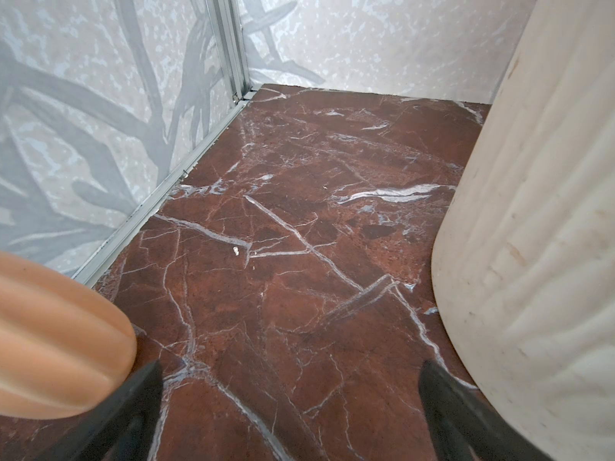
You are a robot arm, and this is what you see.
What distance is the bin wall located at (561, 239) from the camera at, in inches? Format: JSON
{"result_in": 3}
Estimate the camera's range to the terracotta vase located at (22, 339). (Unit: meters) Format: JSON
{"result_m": 0.10}
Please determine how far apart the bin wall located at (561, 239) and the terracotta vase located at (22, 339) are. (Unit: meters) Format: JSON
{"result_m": 0.20}
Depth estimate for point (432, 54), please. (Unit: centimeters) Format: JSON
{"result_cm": 35}
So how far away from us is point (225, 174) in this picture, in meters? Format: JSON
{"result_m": 0.28}
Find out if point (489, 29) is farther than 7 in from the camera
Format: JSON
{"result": true}
